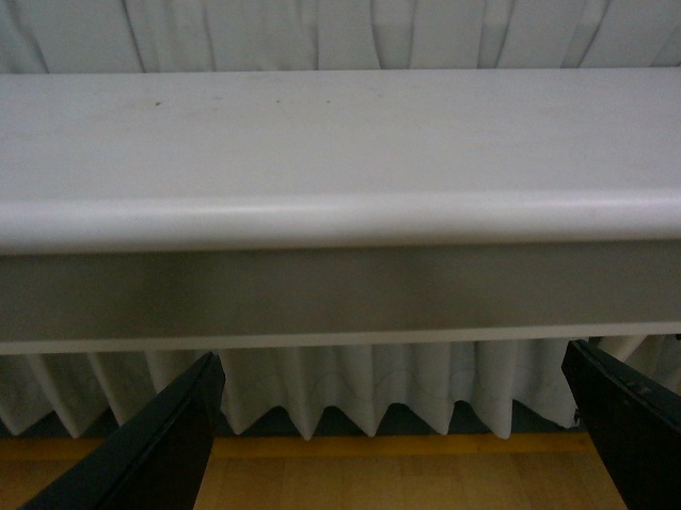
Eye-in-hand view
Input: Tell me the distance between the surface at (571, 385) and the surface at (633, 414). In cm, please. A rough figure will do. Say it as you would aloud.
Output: Two centimetres
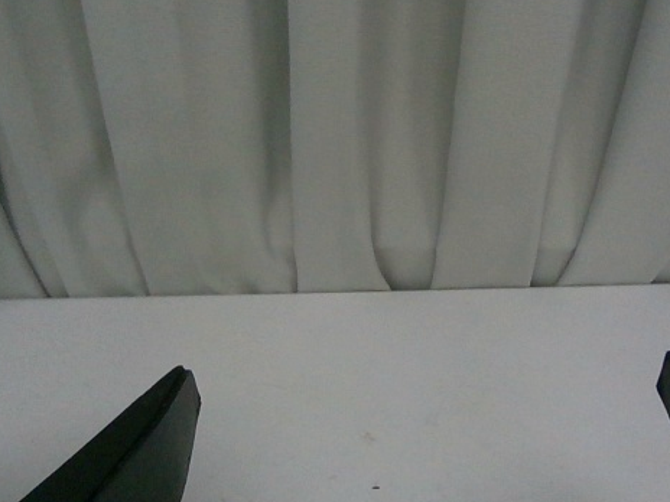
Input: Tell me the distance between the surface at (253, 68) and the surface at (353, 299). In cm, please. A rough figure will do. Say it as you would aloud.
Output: Twenty-four centimetres
